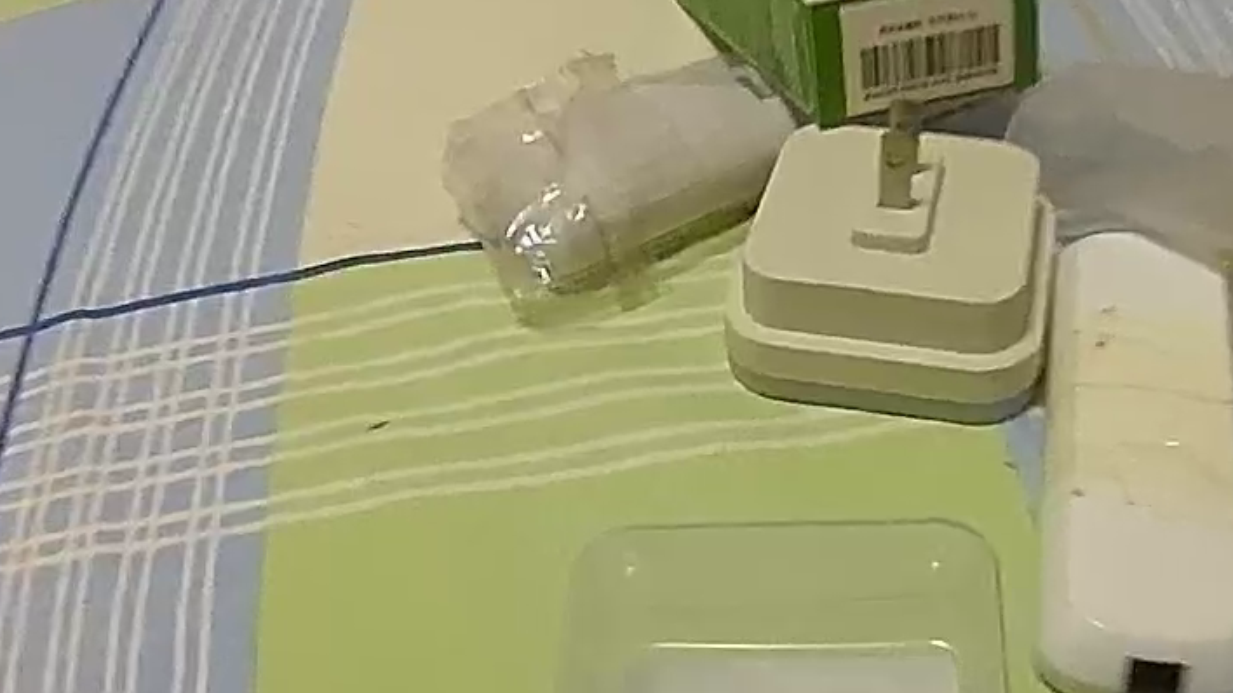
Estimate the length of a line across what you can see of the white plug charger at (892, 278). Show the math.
Physical size: about 5.5 cm
Edge pixels: (877, 409), (909, 134)
Size in pixels = sqrt((909 - 877)^2 + (409 - 134)^2) = 277 px
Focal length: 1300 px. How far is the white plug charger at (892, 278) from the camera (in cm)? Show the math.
Distance = focal length * physical size / size in pixels = 1300 * 5.5 / 277 = 25.8 cm
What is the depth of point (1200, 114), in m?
0.265
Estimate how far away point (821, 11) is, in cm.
25.3
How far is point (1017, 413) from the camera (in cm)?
25.1
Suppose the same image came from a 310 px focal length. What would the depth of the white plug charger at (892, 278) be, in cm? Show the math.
Distance = focal length * physical size / size in pixels = 310 * 5.5 / 277 = 6.2 cm
